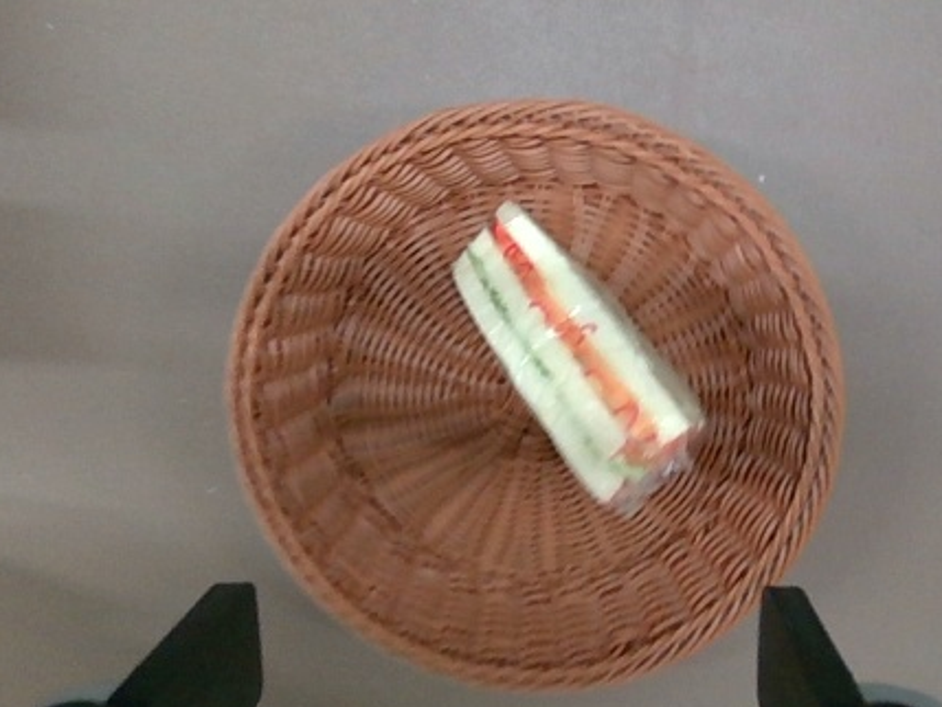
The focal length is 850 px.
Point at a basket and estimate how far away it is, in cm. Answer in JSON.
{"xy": [413, 499], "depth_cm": 46.0}
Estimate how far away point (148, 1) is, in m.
0.42
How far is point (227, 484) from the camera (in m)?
0.47
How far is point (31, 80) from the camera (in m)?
0.43
